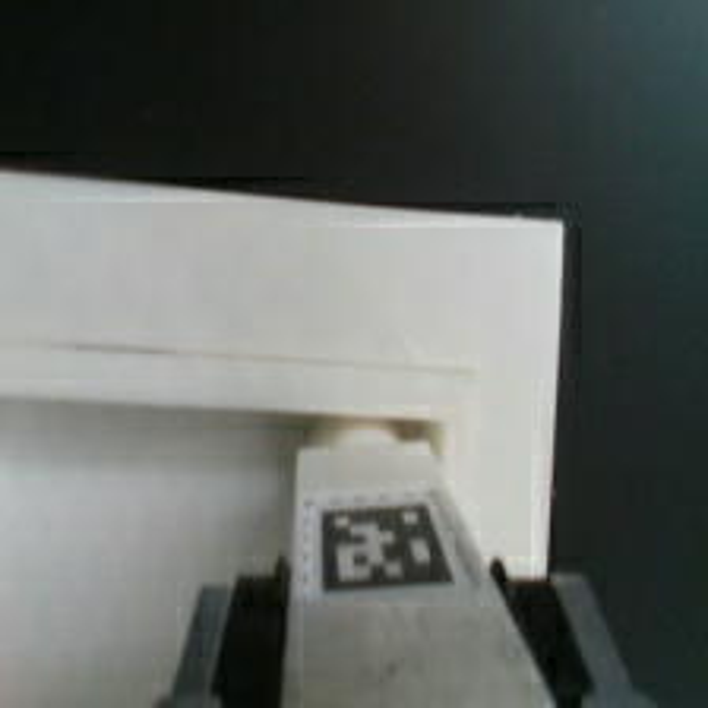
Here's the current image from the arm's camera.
depth of the panel seen at [254, 317]
Answer: About 11 cm from the camera.
depth of the point at [583, 437]
Answer: About 15 cm from the camera.
depth of the point at [361, 349]
Answer: About 11 cm from the camera.
depth of the point at [159, 146]
Answer: About 13 cm from the camera.
depth of the point at [605, 551]
Answer: About 15 cm from the camera.
depth of the point at [510, 165]
Answer: About 14 cm from the camera.
